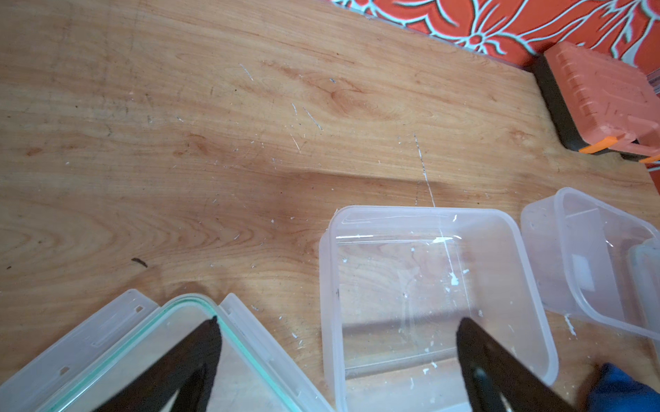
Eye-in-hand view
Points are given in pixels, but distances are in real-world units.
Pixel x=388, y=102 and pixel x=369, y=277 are 22 cm apart.
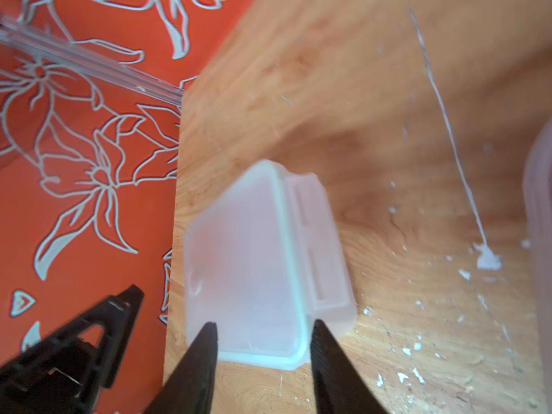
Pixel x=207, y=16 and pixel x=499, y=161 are 49 cm apart.
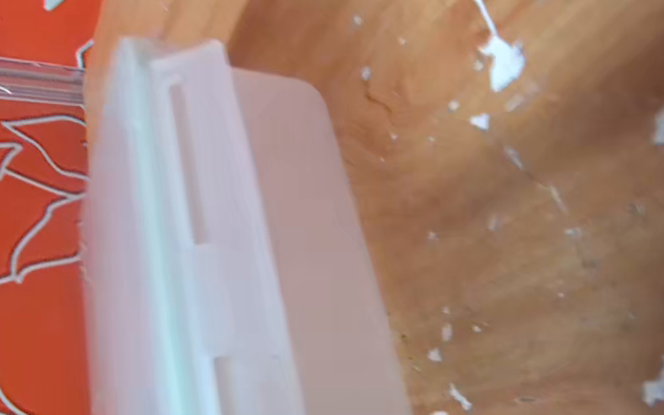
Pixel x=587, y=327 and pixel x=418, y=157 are 7 cm apart.
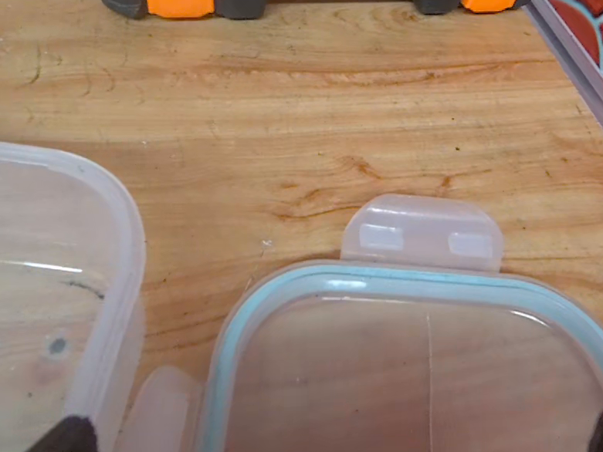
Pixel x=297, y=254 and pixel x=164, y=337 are 6 cm apart.
